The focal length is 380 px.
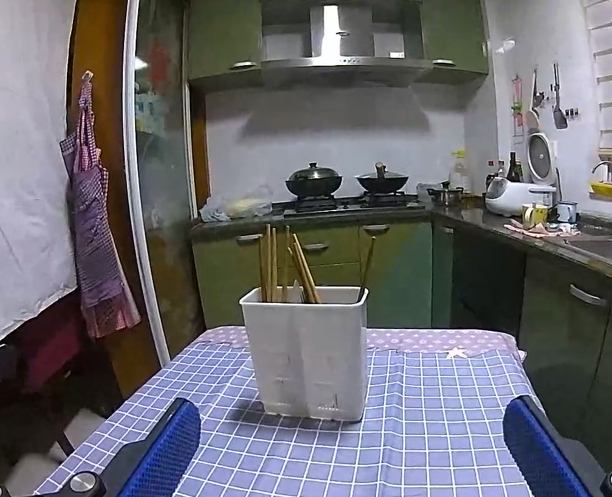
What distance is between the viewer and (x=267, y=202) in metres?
2.168

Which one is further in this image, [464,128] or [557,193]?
[464,128]

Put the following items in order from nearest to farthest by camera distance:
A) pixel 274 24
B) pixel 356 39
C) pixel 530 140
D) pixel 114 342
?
pixel 114 342 < pixel 530 140 < pixel 356 39 < pixel 274 24

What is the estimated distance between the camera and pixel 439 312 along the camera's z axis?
1909mm

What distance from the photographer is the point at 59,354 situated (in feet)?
4.151

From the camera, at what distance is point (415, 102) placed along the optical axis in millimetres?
2323

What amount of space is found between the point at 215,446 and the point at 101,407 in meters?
1.630

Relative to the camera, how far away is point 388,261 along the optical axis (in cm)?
196.3

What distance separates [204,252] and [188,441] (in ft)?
6.228

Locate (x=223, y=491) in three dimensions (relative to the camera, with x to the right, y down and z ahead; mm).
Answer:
(-93, 247, 324)

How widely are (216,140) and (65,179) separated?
122.3 cm

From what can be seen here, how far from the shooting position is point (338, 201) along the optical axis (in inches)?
85.11

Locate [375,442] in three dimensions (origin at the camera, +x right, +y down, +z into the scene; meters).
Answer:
(0.076, 0.219, 0.379)

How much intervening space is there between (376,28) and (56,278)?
2368 millimetres

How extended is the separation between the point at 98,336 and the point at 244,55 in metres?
1.605

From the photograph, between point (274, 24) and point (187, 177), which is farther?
point (274, 24)

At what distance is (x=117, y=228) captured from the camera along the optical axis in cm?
135.9

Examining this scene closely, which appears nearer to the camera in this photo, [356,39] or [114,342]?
[114,342]

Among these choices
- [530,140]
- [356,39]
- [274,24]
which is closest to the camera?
[530,140]

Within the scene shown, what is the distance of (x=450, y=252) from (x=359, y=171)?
0.934 metres

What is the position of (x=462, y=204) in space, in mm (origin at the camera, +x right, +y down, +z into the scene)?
(910, -277, 2065)

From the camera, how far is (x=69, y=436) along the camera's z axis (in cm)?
140.1

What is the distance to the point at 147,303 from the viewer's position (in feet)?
4.488
